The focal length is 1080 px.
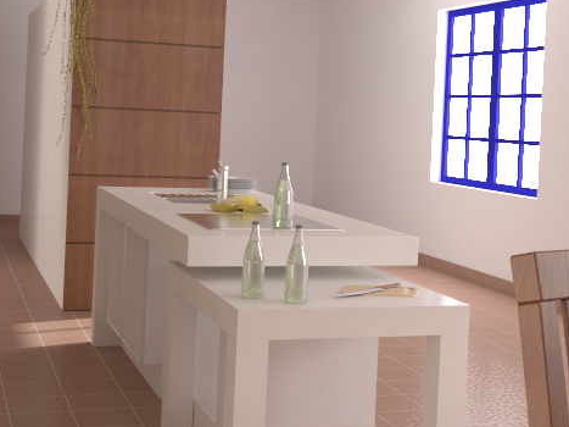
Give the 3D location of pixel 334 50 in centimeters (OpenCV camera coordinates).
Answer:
(52, -171, 1124)

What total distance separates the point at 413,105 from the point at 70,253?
3.91 metres

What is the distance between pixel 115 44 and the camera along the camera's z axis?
639cm

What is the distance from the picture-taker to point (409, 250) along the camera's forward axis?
3783 millimetres

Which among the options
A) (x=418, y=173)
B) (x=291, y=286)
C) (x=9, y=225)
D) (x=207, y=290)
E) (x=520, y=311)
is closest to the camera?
(x=520, y=311)

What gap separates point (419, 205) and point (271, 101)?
2980 millimetres

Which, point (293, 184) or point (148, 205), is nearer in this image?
point (148, 205)

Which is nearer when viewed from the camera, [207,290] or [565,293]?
[565,293]

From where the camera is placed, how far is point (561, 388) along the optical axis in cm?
121

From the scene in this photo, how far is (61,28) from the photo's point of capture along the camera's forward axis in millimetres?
7034

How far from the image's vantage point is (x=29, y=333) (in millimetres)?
5805

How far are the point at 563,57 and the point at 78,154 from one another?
3.19 meters

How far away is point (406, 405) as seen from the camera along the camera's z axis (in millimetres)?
4631

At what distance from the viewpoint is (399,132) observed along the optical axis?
31.5 ft

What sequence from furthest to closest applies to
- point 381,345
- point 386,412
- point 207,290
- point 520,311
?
point 381,345
point 386,412
point 207,290
point 520,311

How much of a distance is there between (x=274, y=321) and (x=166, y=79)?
3.60 meters

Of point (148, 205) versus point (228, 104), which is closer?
point (148, 205)

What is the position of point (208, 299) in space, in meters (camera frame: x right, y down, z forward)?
(-0.24, 0.27, 3.45)

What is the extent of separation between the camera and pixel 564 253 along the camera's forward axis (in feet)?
4.11

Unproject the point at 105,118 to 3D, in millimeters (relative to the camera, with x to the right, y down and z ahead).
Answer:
(-1056, -560, 6421)

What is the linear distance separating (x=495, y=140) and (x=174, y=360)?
469cm

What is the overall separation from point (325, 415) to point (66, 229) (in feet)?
10.1

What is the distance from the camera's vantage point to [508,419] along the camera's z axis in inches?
176
